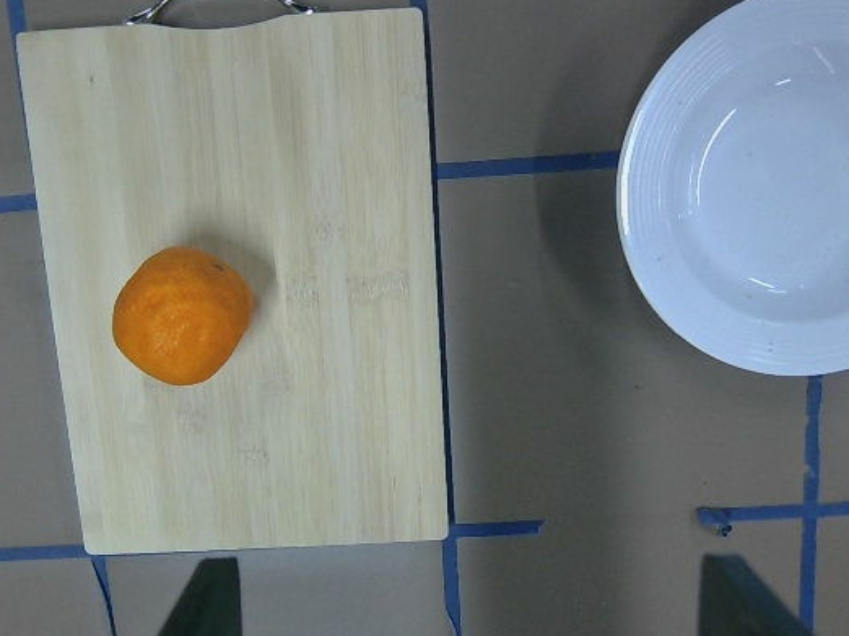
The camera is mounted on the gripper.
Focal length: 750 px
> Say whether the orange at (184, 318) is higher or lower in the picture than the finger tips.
higher
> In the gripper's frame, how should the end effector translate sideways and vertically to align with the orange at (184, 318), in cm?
13.2 left and 2.4 up
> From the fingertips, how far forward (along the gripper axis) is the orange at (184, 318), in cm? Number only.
25.3
